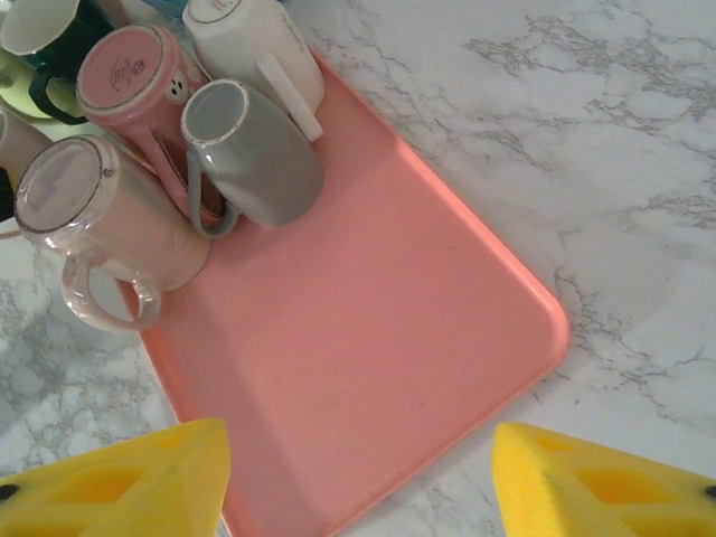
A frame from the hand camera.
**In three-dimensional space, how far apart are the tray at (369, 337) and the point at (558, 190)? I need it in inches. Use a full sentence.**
As the crow flies, the tray at (369, 337) to the point at (558, 190) is 6.8 inches.

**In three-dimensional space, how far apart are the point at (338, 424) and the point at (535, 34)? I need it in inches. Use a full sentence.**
As the crow flies, the point at (338, 424) to the point at (535, 34) is 13.7 inches.

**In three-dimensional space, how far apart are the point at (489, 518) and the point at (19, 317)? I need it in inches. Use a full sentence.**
As the crow flies, the point at (489, 518) to the point at (19, 317) is 17.8 inches.

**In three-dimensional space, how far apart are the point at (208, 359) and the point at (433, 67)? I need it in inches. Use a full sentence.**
As the crow flies, the point at (208, 359) to the point at (433, 67) is 12.2 inches.

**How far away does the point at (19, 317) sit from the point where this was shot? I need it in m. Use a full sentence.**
The point at (19, 317) has a depth from the camera of 0.425 meters.

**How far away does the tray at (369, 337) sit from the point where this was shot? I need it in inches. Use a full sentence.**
The tray at (369, 337) lies at roughly 12.6 inches from the camera.

